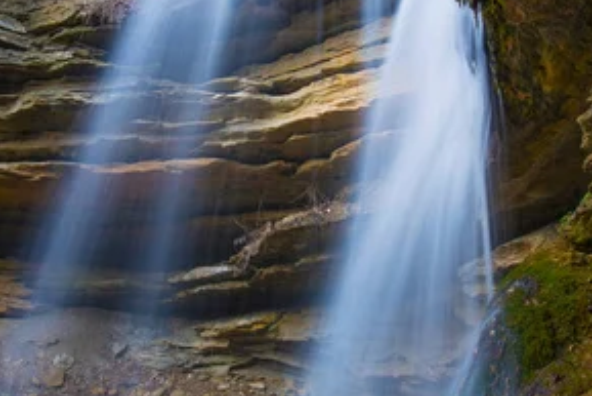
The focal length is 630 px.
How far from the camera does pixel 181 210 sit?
10098mm

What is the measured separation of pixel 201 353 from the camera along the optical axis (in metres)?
9.70

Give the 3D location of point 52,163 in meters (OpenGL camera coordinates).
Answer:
(-3.75, 0.54, -9.47)

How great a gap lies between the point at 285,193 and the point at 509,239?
10.9 ft

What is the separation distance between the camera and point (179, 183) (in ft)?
32.1

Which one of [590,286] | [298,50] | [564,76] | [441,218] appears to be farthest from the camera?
[298,50]

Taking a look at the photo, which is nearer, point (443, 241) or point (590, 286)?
point (590, 286)

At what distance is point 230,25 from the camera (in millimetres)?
10228

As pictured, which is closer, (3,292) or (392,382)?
(392,382)

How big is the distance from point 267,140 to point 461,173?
283cm

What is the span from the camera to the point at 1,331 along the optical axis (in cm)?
976

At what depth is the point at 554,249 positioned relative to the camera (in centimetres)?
465

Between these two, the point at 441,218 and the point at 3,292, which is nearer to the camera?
the point at 441,218

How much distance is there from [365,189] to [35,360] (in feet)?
18.3

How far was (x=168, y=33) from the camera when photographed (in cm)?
1051

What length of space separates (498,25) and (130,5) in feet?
22.2

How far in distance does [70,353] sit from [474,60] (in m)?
7.32

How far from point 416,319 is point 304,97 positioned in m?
3.50

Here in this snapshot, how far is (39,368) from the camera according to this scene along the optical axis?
9.36 metres

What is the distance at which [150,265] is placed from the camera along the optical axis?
10.8m

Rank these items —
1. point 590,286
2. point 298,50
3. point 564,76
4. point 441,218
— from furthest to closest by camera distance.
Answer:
point 298,50
point 441,218
point 564,76
point 590,286

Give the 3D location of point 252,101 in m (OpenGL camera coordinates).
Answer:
(-0.66, 1.43, -9.28)

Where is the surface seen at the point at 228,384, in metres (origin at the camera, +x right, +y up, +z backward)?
(-1.01, -2.72, -9.23)
